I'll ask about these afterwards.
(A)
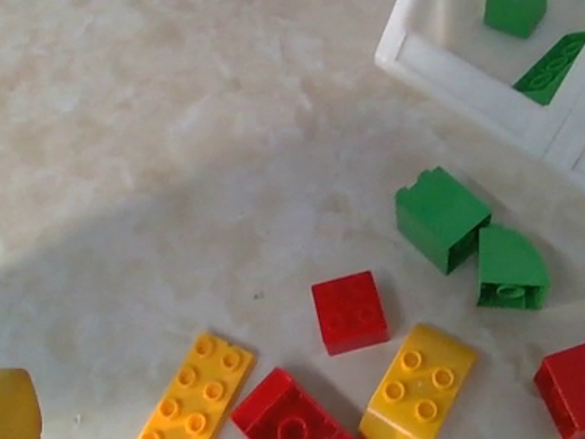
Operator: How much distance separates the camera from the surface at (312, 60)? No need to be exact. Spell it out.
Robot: Forty-two centimetres
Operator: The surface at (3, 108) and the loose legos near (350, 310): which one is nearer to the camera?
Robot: The loose legos near (350, 310)
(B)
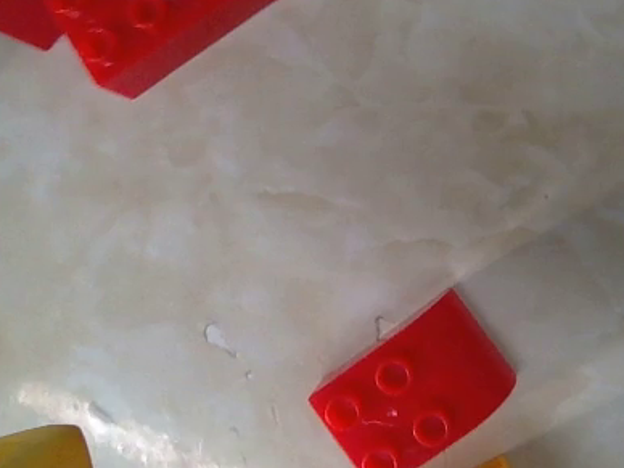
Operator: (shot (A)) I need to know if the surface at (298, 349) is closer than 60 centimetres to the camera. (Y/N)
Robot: Y
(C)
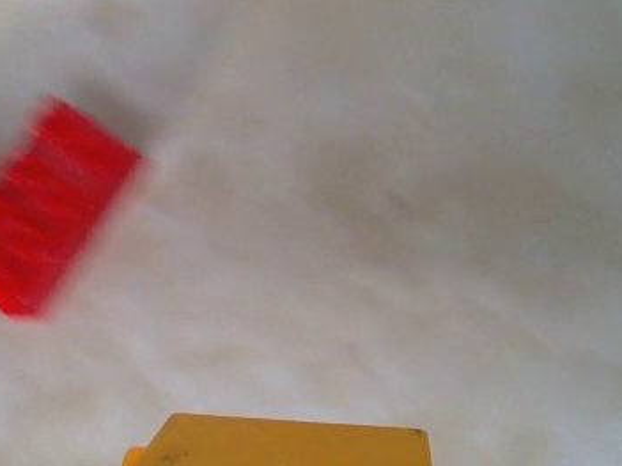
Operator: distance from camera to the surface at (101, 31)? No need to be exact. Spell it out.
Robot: Twenty-three centimetres
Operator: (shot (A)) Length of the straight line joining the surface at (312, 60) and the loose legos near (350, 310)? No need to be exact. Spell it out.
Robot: Nineteen centimetres
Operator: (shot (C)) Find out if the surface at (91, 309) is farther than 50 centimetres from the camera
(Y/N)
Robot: N
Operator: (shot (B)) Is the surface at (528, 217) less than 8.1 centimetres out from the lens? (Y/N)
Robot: N
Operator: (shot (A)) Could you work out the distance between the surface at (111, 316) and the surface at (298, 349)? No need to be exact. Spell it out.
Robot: Eleven centimetres
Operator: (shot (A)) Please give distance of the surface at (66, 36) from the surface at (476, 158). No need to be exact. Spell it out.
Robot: Thirty-three centimetres
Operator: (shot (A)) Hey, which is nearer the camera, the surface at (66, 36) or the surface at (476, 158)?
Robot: The surface at (476, 158)
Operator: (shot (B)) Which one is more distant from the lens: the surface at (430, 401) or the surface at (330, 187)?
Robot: The surface at (330, 187)
